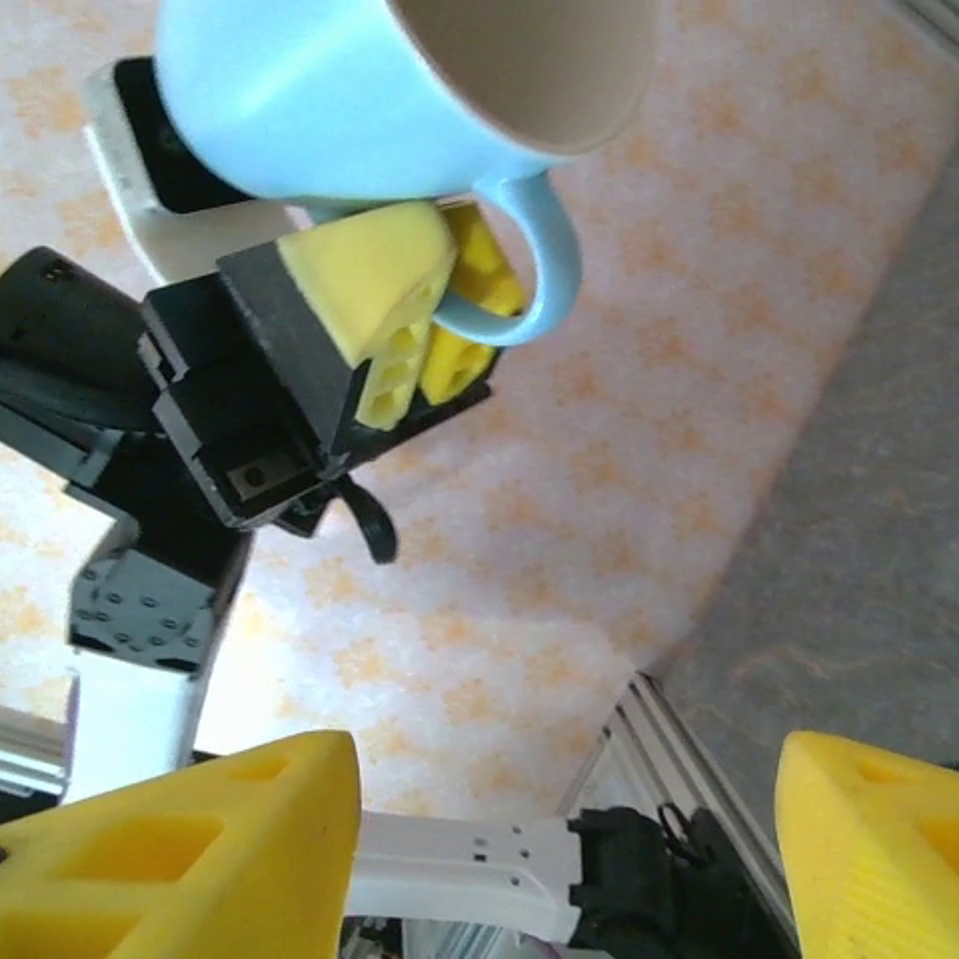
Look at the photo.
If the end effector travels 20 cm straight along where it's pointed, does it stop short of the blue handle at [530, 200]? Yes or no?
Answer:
no
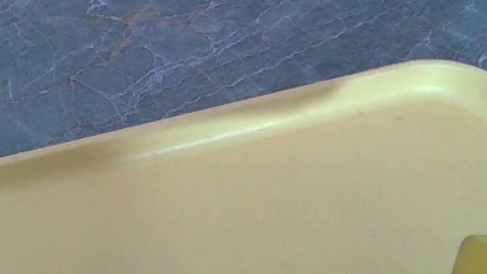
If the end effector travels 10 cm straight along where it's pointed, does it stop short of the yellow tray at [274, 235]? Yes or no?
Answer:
no
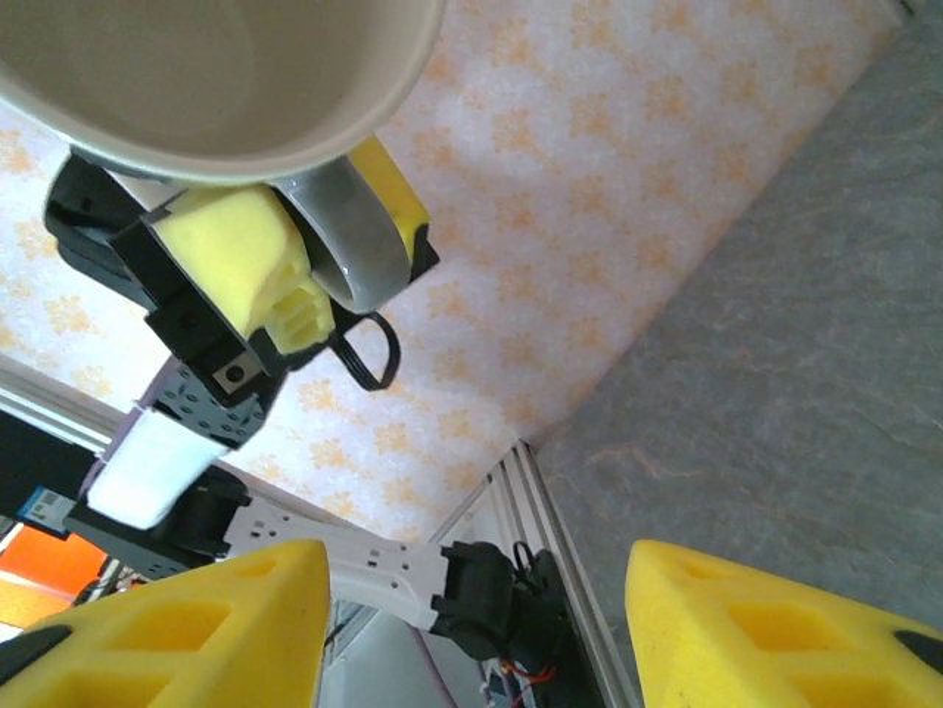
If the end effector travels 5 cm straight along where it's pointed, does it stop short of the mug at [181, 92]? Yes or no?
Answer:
yes
